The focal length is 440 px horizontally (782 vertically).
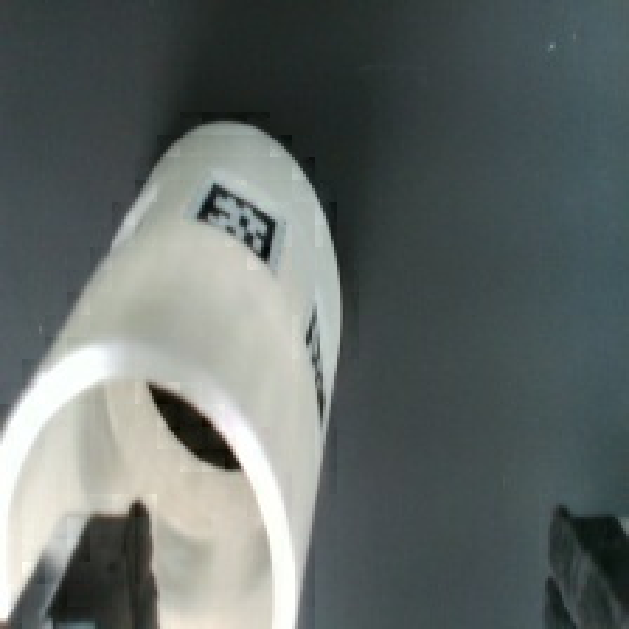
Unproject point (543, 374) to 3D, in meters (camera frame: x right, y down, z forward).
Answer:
(0.095, 0.016, 0.190)

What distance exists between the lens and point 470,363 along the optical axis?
188 millimetres

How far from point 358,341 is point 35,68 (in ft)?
0.45

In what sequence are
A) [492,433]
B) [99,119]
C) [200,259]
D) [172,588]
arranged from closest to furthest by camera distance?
[200,259], [172,588], [99,119], [492,433]

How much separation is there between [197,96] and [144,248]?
2.81 inches

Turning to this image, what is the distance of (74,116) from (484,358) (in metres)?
0.17

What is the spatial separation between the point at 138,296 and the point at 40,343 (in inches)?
4.64

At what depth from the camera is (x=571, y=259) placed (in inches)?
7.13

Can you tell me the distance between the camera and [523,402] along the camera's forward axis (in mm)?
192

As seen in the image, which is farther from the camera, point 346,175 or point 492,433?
point 492,433

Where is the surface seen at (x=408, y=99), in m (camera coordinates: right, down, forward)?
(0.034, -0.045, 0.169)

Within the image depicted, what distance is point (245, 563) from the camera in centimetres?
14.8

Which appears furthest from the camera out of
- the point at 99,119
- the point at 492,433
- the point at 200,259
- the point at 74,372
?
the point at 492,433

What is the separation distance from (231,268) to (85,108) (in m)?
0.10

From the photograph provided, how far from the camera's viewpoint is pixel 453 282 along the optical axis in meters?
0.18

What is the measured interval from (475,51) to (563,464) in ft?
0.36

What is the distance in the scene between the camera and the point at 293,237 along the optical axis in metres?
0.14

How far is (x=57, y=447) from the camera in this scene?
0.11m

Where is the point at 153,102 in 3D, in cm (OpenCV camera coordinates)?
(-6.3, -4.4, 16.8)

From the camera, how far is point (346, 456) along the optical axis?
0.640ft

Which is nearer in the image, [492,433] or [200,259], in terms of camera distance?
[200,259]

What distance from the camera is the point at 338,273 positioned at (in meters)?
0.18

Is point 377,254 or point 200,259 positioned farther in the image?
point 377,254
